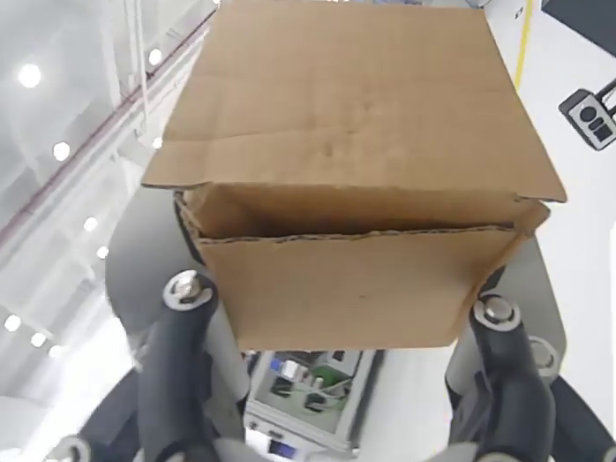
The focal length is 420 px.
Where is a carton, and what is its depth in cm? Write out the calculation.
Position in the image: (342, 156)
Opposite edges: (144, 174), (557, 174)
Size in the image = 557 - 144 = 413 px
Physical size: about 8.6 cm
Distance from the camera = focal length * physical size / size in the image = 420 * 8.6 / 413 = 8.7 cm
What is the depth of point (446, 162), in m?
0.09
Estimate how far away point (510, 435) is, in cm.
6.9
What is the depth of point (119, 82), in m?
7.22
